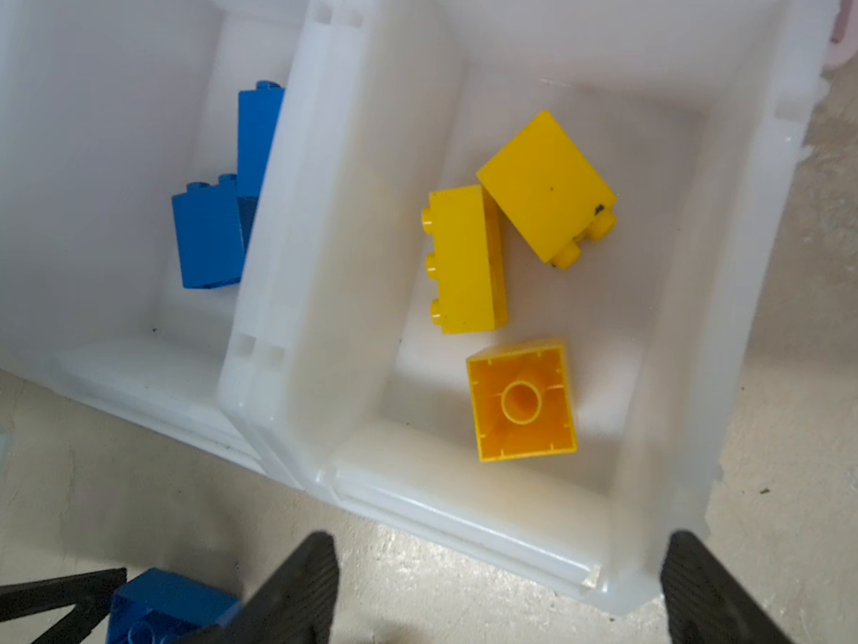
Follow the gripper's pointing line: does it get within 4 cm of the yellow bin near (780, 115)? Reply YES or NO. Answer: NO.
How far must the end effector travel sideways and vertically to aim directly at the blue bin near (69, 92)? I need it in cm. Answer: You point straight at the blue bin near (69, 92) after moving 15.0 cm to the left and 7.0 cm up.
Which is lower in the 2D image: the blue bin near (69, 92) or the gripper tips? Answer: In the 2D image, the gripper tips appear lower than the blue bin near (69, 92).
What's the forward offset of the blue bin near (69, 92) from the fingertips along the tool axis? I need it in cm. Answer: The forward offset of the blue bin near (69, 92) from the gripper's fingertips along the tool axis is 12.1 cm.
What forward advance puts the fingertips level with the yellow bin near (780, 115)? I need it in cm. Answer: The along-axis distance from the fingertips to the yellow bin near (780, 115) works out to 5.3 cm.
